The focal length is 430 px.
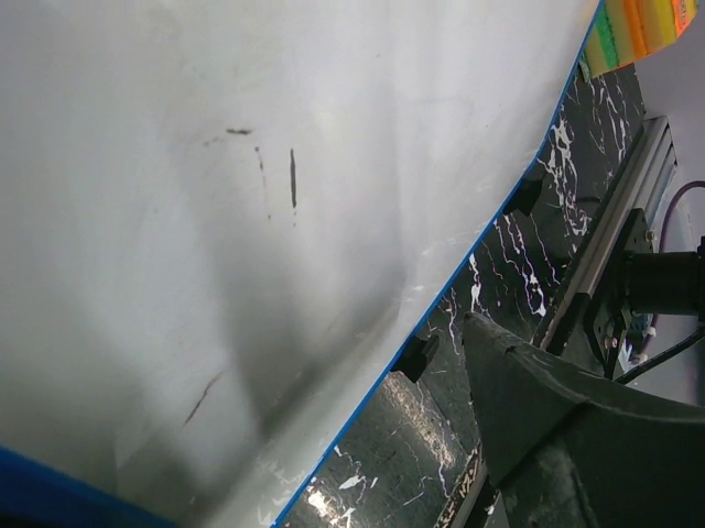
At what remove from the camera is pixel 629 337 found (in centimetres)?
46.7

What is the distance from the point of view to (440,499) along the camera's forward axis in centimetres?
25.8

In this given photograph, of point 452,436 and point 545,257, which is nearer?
point 452,436

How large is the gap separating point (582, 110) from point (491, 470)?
413mm

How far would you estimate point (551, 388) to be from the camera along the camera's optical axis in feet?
0.286

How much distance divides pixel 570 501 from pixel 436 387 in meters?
0.190

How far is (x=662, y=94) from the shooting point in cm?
57.7

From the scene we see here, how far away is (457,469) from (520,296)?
13.5 centimetres

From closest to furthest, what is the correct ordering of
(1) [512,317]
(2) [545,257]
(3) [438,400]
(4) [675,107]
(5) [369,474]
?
(5) [369,474], (3) [438,400], (1) [512,317], (2) [545,257], (4) [675,107]

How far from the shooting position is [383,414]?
23.0 cm

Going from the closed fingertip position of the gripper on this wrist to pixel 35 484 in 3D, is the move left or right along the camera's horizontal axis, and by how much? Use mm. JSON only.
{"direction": "left", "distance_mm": 41}

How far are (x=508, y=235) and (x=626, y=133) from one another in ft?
0.994

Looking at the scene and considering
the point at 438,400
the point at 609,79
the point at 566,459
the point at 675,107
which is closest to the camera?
the point at 566,459

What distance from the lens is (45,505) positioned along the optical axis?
0.060 meters

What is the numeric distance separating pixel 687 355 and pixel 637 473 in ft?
2.416

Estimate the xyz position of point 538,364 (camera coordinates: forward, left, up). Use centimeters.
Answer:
(10.3, -4.4, -2.3)

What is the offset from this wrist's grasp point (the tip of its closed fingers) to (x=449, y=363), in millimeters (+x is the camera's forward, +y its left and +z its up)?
(119, -62, -41)

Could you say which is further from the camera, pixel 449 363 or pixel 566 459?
pixel 449 363

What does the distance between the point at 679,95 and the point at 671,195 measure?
0.438ft

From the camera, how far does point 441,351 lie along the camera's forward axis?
0.263 metres

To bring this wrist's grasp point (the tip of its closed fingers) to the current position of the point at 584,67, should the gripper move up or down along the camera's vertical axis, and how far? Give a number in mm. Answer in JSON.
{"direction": "up", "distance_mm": 216}

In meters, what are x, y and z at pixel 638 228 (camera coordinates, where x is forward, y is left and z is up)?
(0.481, -0.322, 0.045)

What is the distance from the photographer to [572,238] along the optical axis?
1.283 feet

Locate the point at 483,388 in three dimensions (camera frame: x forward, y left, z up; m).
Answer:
(0.121, -0.036, -0.034)

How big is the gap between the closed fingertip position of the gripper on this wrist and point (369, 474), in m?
0.115

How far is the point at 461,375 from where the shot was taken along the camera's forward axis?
0.903ft

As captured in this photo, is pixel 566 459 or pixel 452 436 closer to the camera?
pixel 566 459
